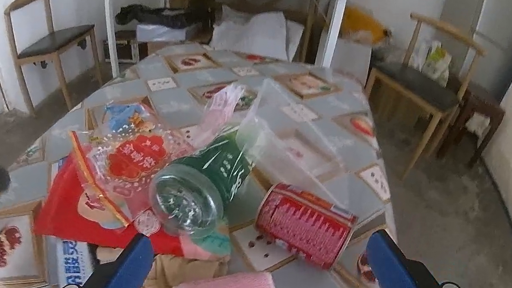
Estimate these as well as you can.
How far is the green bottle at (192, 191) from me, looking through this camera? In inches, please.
8.4 in from the camera.
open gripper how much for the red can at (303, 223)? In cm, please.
About 6.0 cm, judging by the image.
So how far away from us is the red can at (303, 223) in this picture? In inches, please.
Depth: 9.3 in.
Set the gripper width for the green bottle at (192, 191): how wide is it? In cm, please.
It's about 6.1 cm across.
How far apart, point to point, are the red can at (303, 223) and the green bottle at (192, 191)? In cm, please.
They're about 10.3 cm apart.
